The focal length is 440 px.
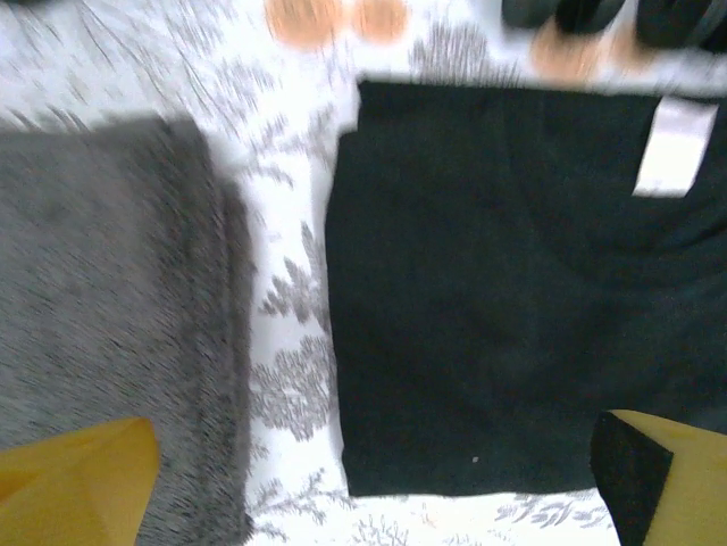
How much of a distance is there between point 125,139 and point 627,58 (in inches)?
10.57

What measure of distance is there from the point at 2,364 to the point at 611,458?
0.743 ft

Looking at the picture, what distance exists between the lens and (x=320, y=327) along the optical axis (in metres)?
0.247

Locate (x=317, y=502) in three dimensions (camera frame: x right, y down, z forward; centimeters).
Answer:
(-2.9, 13.2, 25.4)

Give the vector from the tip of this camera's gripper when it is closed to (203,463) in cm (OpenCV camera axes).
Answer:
(-7.4, 4.9, 10.0)

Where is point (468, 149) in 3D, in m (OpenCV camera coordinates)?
(0.053, -0.064, 0.230)

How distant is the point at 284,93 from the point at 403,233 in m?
0.098

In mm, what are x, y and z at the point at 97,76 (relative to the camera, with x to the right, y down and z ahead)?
(-140, -102, 226)

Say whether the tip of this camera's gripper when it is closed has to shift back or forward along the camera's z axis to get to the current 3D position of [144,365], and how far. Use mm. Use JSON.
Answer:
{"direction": "forward", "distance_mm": 90}

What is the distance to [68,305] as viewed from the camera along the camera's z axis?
186mm

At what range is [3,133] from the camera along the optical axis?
0.667 ft

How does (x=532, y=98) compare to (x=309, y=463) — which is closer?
(x=532, y=98)

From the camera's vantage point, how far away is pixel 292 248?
24.2 centimetres

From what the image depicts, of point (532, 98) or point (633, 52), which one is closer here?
point (532, 98)

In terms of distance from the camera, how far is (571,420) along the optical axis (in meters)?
0.256

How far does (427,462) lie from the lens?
250 mm

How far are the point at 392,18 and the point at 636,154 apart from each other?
152 mm

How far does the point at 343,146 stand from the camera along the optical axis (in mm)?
228

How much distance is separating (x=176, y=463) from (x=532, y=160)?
0.735 feet

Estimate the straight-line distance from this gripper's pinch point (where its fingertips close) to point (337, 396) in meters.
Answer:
0.163

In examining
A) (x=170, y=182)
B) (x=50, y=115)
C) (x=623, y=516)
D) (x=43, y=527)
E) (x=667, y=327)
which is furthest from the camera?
(x=667, y=327)

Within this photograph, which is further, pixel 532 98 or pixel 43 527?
pixel 532 98

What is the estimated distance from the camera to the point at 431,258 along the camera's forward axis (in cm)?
23.8

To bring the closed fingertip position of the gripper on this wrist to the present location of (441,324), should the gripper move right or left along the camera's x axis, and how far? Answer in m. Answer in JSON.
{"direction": "right", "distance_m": 0.039}

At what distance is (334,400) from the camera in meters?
0.252

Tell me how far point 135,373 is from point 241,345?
0.048m

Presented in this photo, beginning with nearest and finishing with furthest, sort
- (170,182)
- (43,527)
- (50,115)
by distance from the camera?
(43,527) < (170,182) < (50,115)
